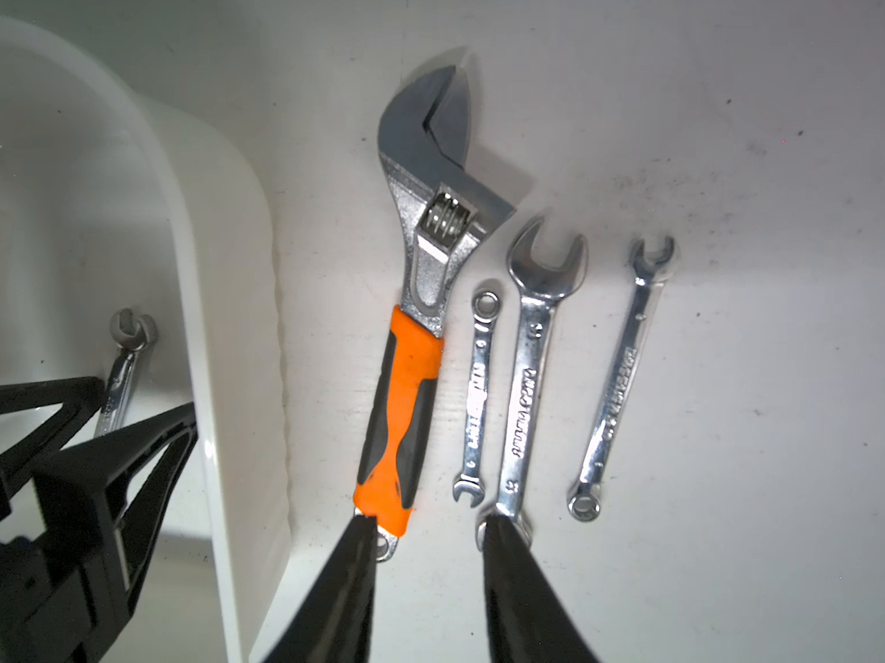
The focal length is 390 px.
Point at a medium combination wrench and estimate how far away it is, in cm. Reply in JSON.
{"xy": [651, 266], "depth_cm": 14.6}
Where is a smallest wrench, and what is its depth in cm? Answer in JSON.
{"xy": [486, 302], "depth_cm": 15.8}
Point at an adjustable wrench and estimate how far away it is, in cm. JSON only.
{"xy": [451, 211], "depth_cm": 13.9}
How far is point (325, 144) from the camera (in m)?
0.150
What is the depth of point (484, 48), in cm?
13.5
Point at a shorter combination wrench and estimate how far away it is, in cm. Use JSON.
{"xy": [133, 330], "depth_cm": 18.0}
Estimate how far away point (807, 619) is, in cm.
17.9
